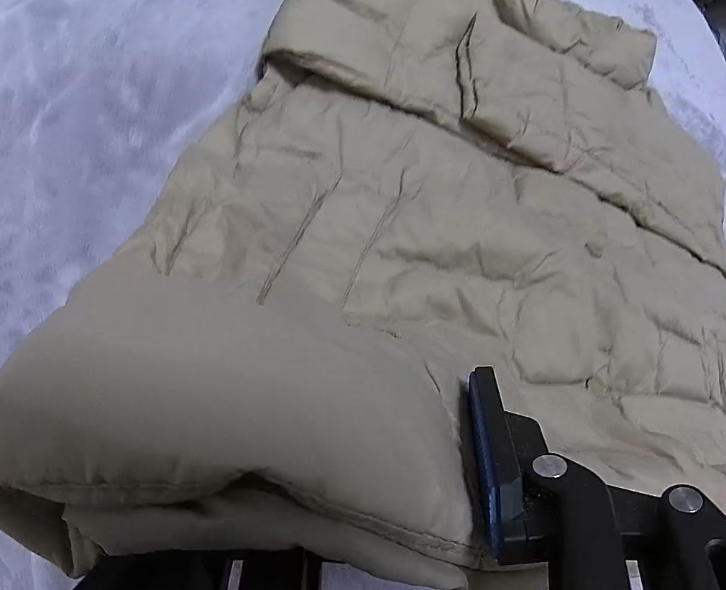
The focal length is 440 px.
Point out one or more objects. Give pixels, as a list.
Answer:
- bed (35,62)

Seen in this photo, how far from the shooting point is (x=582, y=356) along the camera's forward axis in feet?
0.86

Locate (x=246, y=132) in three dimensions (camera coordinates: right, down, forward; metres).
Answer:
(-0.074, -0.097, 0.254)

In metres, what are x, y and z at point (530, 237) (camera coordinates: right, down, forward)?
(0.107, -0.037, 0.269)

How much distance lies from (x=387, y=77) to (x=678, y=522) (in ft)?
1.00

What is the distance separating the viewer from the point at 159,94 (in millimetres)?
256

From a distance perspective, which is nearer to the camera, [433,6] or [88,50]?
[88,50]

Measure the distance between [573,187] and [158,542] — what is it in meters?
0.35

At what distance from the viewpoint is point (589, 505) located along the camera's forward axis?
6.0 centimetres

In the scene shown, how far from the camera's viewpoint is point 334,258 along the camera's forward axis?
24.6 cm

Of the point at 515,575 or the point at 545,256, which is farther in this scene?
the point at 545,256

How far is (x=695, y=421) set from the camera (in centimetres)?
28.8

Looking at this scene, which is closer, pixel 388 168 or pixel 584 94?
pixel 388 168

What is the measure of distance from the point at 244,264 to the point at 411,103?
0.17 m

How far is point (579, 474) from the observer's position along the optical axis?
0.226 ft

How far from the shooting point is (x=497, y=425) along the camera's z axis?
0.09 m

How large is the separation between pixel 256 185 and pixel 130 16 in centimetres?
18.3

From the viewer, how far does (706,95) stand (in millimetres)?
614
